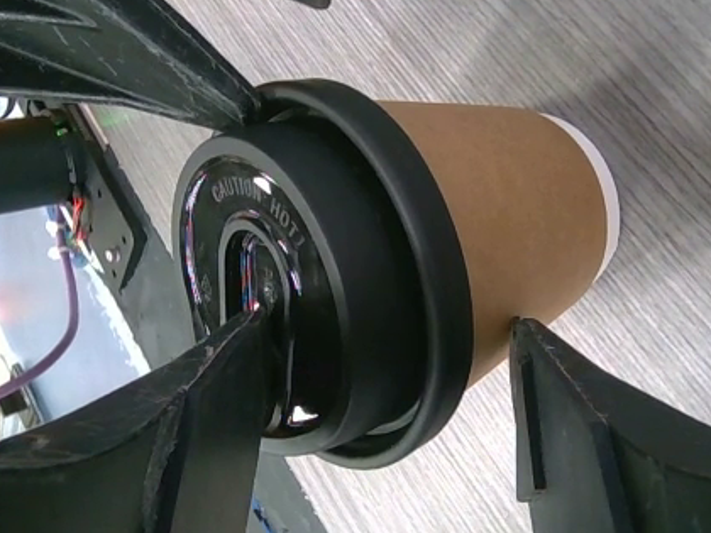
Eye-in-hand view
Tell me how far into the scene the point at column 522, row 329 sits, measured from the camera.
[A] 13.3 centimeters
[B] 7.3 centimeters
A
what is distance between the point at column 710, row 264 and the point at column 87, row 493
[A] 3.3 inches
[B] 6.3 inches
B
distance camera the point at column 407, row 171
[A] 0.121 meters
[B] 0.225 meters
A
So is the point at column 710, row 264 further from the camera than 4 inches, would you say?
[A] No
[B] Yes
B
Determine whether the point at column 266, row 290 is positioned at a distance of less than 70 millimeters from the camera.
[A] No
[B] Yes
A
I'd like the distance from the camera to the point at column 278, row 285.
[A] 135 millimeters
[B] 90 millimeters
A
